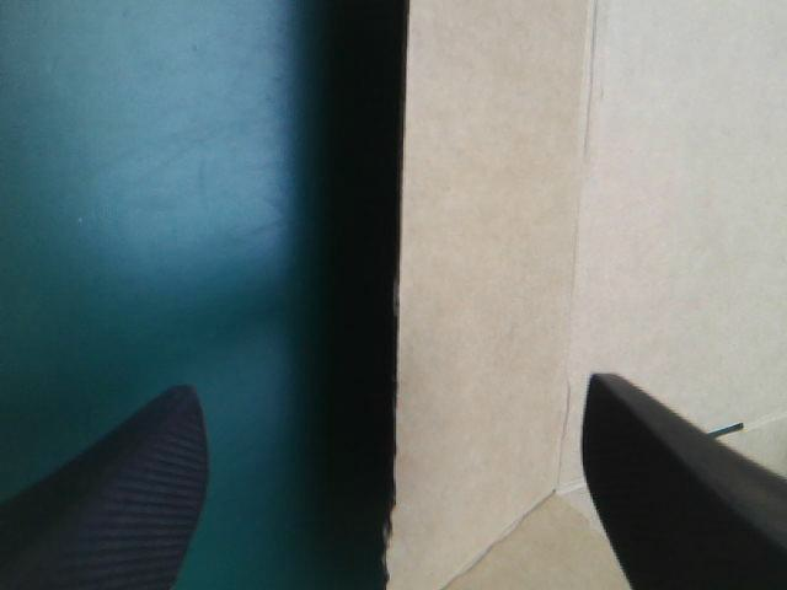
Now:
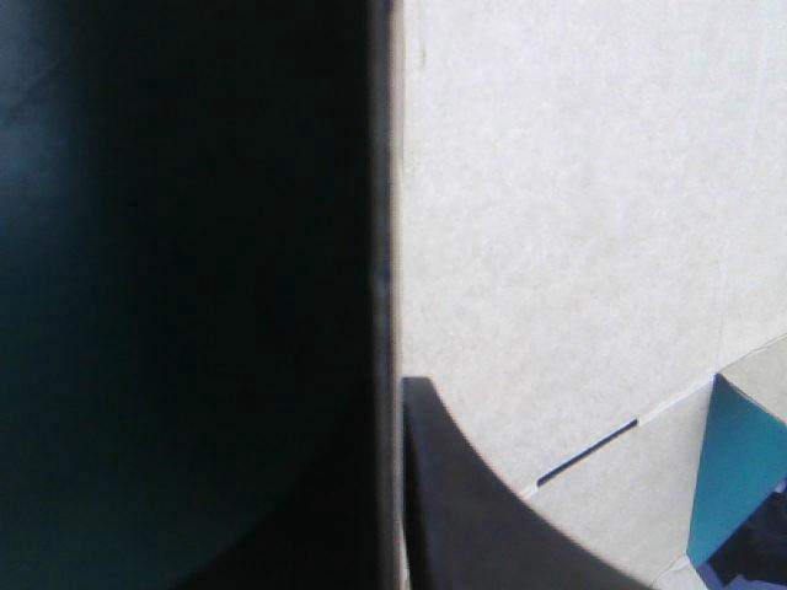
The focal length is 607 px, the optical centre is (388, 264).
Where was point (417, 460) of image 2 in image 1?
on the gripper
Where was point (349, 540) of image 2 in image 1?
on the gripper
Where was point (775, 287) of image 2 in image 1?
out of view
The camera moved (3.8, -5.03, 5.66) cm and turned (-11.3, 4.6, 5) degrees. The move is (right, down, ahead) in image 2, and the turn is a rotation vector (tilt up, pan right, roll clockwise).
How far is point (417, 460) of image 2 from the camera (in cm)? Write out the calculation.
In image 1: it moves with the camera, so can't triangulate
Estimated depth ≈ 8.6 cm
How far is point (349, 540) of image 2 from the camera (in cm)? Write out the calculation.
In image 1: it moves with the camera, so can't triangulate
Estimated depth ≈ 6.7 cm
